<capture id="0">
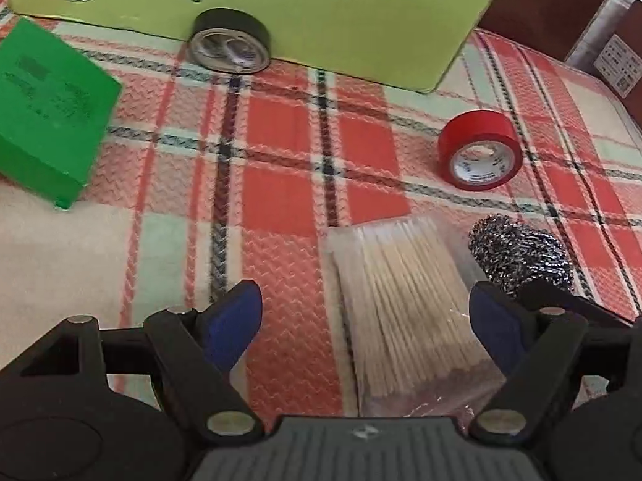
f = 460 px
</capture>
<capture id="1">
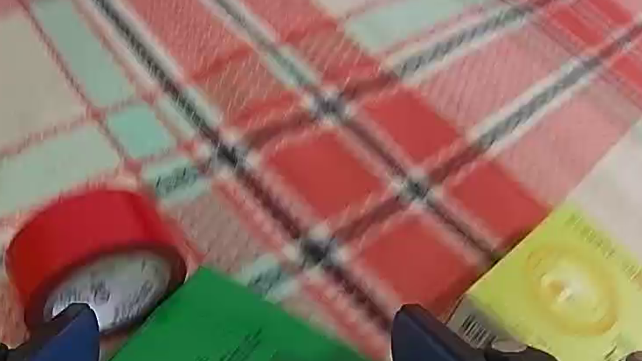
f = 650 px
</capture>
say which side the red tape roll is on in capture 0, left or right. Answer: Right
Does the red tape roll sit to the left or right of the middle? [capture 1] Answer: Left
